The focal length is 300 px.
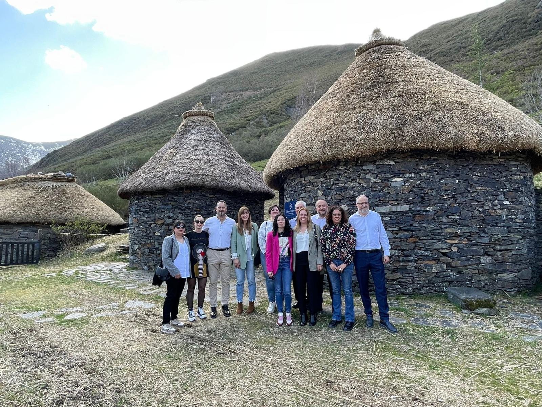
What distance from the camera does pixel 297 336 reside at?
4.00 m

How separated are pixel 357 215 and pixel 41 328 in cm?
494

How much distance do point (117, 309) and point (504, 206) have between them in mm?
7504

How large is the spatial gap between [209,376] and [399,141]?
5.10 m

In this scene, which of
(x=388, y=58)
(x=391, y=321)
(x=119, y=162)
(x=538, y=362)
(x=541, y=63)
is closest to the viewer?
(x=538, y=362)

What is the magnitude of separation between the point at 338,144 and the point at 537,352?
175 inches

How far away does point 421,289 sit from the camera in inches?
229

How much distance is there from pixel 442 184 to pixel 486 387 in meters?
3.94

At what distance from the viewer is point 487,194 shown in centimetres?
587

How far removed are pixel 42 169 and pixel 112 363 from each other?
55.2m

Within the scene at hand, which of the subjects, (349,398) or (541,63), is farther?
(541,63)

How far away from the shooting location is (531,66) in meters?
23.9

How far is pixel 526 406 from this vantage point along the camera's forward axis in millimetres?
2523

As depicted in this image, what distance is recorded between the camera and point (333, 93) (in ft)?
26.2

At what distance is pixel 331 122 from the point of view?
7000mm

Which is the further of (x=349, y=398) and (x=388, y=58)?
(x=388, y=58)

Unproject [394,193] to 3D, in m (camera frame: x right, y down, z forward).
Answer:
(2.44, -0.20, 6.04)

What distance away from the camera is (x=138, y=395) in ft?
8.95

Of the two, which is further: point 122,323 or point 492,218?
point 492,218

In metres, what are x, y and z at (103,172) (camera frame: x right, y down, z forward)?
(-20.50, -3.75, 37.31)

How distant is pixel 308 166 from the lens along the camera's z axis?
7.09m

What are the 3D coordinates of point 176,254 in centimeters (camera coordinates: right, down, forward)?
(-132, 71, 424)

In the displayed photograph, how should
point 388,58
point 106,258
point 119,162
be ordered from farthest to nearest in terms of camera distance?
point 119,162 → point 106,258 → point 388,58
